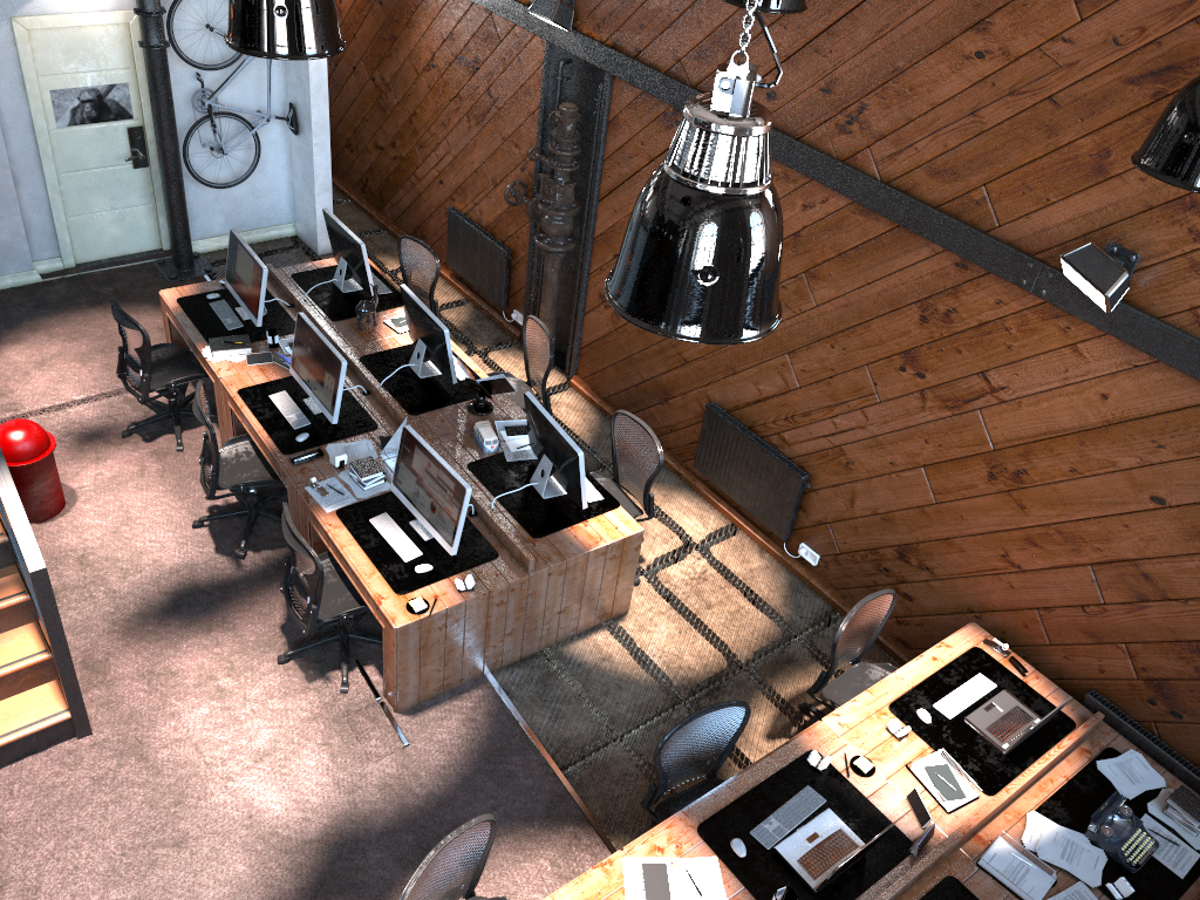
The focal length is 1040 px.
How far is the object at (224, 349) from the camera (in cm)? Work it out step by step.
Edge pixels: (203, 351), (251, 347)
True size ≈ 35.6 cm
Size in pixels = √((251 - 203)² + (351 - 347)²) = 48 px
Depth = focal length × true size / size in pixels = 1040 × 35.6 / 48 = 771.3 cm
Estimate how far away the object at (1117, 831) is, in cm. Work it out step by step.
Edge pixels: (1096, 809), (1147, 860)
True size ≈ 35.5 cm
Size in pixels = √((1147 - 1096)² + (860 - 809)²) = 72 px
Depth = focal length × true size / size in pixels = 1040 × 35.5 / 72 = 512.8 cm
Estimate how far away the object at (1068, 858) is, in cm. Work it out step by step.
Edge pixels: (1041, 834), (1103, 869)
True size ≈ 34.3 cm
Size in pixels = √((1103 - 1041)² + (869 - 834)²) = 71 px
Depth = focal length × true size / size in pixels = 1040 × 34.3 / 71 = 502.4 cm
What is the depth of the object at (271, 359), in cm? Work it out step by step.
Edge pixels: (246, 357), (290, 360)
True size ≈ 32.3 cm
Size in pixels = √((290 - 246)² + (360 - 357)²) = 44 px
Depth = focal length × true size / size in pixels = 1040 × 32.3 / 44 = 763.5 cm
